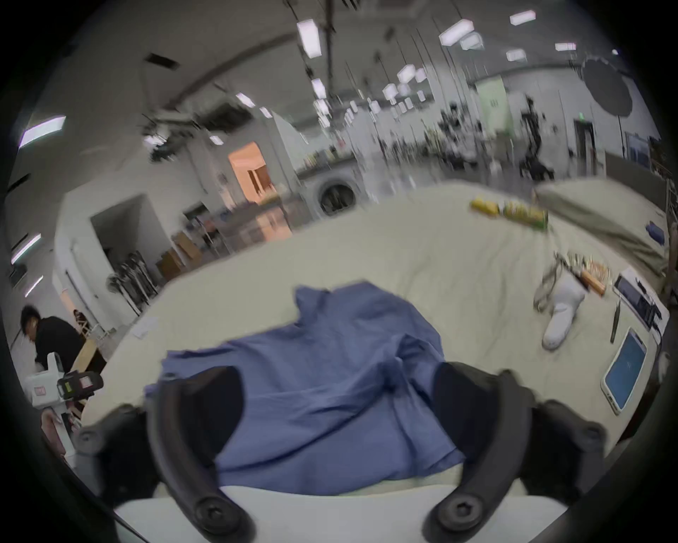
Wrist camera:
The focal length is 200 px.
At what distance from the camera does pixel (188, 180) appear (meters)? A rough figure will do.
Maybe 4.87 meters.
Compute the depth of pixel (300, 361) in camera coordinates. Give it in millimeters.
Roughly 322 millimeters from the viewpoint.
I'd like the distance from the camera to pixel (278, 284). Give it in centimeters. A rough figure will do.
It's roughly 59 centimeters from the lens.
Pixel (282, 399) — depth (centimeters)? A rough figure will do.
Approximately 26 centimeters.
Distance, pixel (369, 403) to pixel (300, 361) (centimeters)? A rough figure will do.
Around 14 centimeters, point to point.
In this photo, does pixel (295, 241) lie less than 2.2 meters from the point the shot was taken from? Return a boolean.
True
